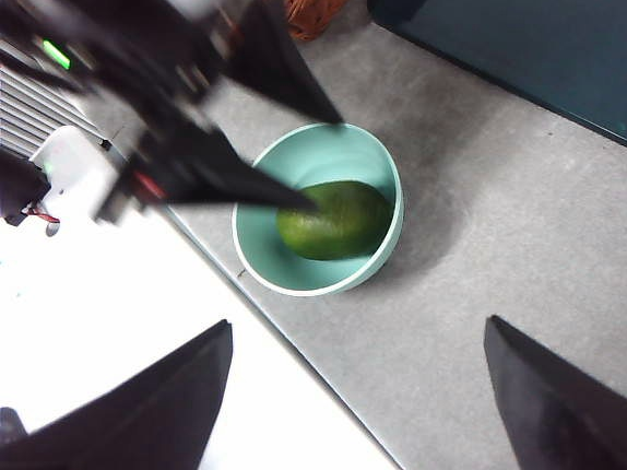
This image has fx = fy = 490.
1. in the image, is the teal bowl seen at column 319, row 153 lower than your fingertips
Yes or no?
No.
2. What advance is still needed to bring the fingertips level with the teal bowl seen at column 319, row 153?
9.8 inches.
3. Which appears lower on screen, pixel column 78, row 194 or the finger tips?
The finger tips.
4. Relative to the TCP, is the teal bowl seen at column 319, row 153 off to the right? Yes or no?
No.
